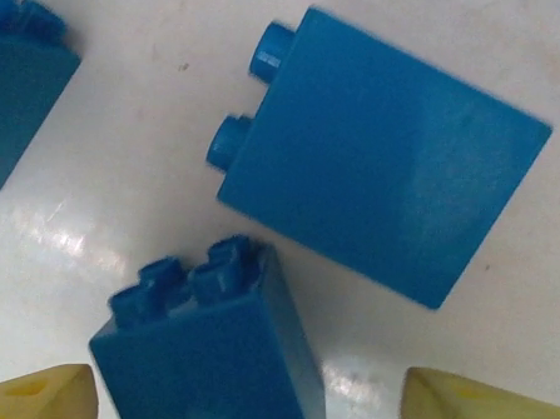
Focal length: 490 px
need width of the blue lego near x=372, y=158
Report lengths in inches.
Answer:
1.5 inches, roughly.
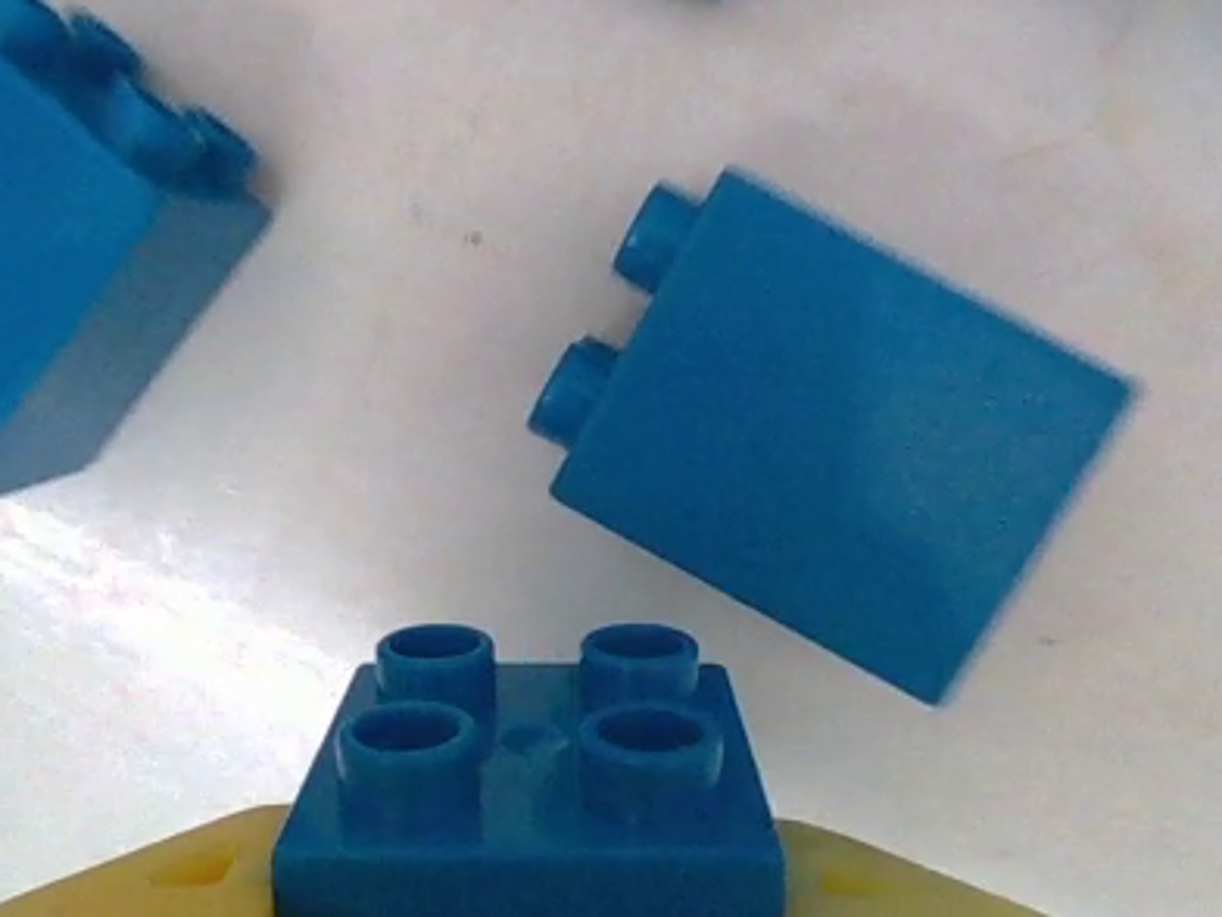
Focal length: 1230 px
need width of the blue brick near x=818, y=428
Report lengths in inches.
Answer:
1.5 inches, roughly.
